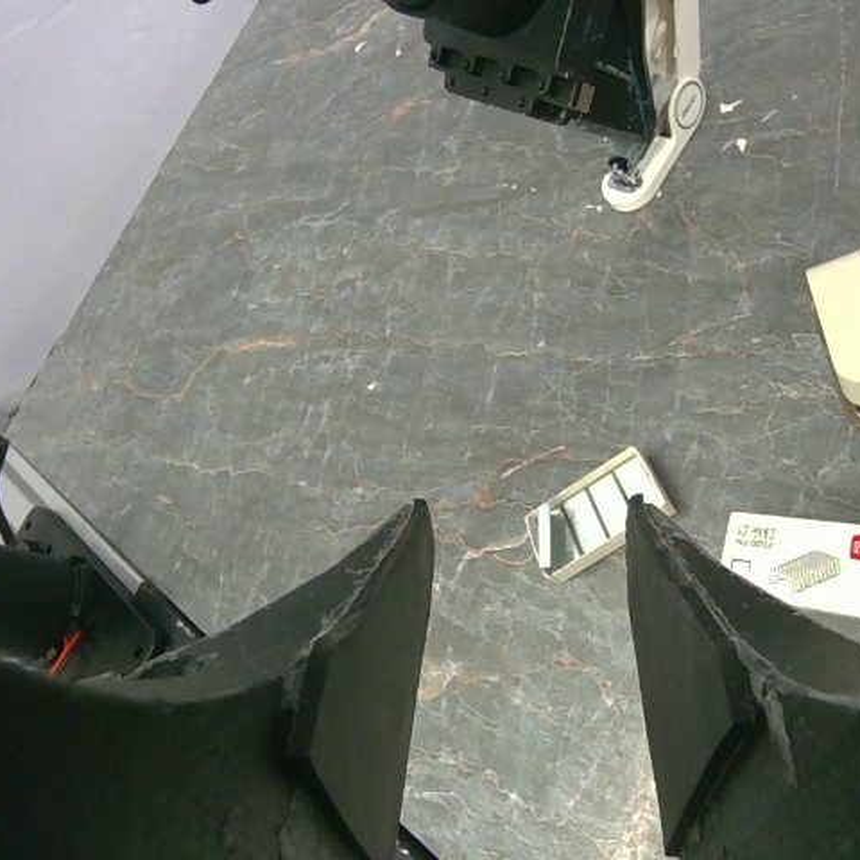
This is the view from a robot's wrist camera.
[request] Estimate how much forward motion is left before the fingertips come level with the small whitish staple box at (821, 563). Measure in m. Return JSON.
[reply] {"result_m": 0.046}
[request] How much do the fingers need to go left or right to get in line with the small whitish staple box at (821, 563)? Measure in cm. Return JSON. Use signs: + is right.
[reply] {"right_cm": 9.5}
